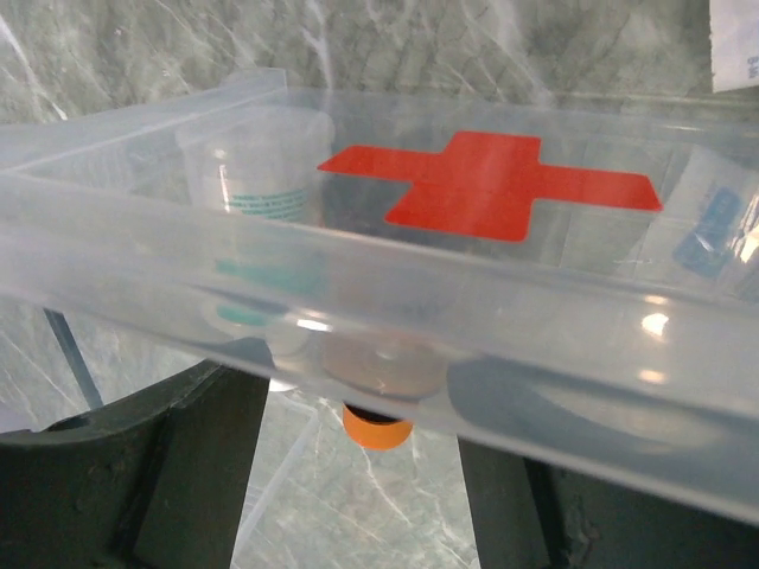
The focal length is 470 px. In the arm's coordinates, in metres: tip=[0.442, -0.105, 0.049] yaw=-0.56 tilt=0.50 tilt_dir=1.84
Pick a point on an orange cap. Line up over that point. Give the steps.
Orange cap: at (372, 435)
Where the gripper would land: (418, 291)
Gap right in the picture: about 0.007 m (measured parallel to the ground, though from here the point appears left of the landing spot)
Gap up in the picture: about -0.013 m
Picture right, in the arm's axes = (cos(yaw), sin(yaw)) = (cos(-0.56), sin(-0.56)) = (0.847, -0.531)
Picture up, in the arm's axes = (-sin(yaw), cos(yaw)) = (0.531, 0.847)
Move = gap right * picture right + gap up * picture up = 0.007 * (0.847, -0.531) + (-0.013) * (0.531, 0.847) = (-0.001, -0.015) m
Goal = tip + move = (0.442, -0.105) + (-0.001, -0.015) = (0.441, -0.120) m
Length of the move = sqrt((-0.001)^2 + (-0.015)^2) = 0.015 m
Lined up before moving (within 0.02 m)? 0.015 < 0.02, so yes
